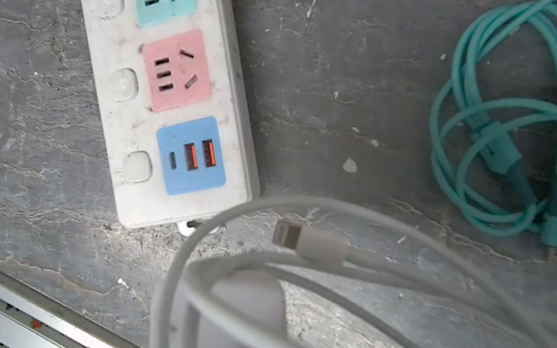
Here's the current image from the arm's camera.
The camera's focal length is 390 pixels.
camera-to-surface at [288, 297] distance (inches)	8.9
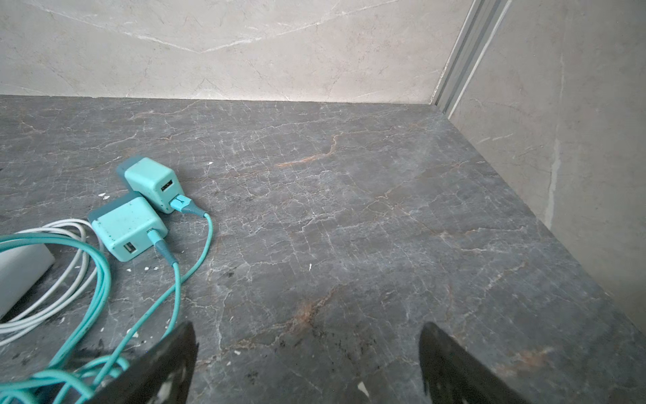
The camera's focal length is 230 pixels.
camera-to-surface at [124, 109] distance (inches)	13.6
